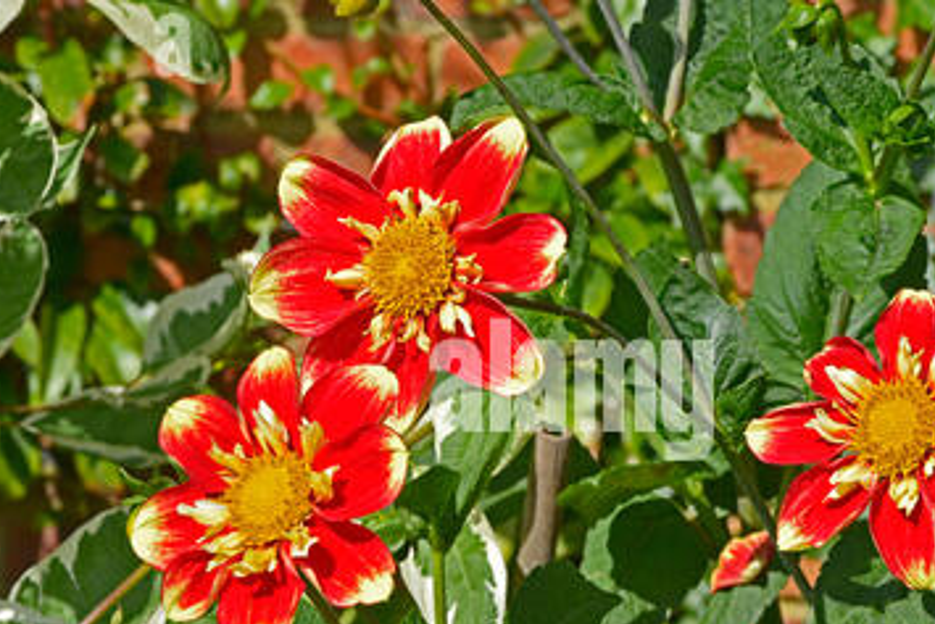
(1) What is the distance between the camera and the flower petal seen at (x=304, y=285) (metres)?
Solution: About 0.682 metres.
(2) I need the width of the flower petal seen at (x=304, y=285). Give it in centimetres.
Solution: About 3.0 centimetres.
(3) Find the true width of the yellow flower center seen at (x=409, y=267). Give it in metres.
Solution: About 0.032 metres.
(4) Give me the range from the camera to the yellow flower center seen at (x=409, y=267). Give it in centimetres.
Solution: About 66.4 centimetres.
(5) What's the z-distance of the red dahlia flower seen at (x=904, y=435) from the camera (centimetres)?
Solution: About 66.7 centimetres.
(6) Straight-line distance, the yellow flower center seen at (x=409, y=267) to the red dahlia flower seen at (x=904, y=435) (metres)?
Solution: About 0.153 metres.
